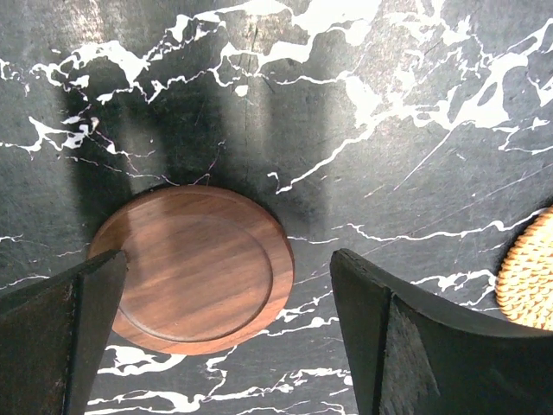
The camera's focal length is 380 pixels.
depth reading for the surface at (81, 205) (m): 0.14
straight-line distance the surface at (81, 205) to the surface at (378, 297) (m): 0.11
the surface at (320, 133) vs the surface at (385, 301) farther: surface at (320, 133)
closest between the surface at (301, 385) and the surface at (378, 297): surface at (378, 297)
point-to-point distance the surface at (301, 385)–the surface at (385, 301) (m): 0.15
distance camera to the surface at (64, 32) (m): 0.11
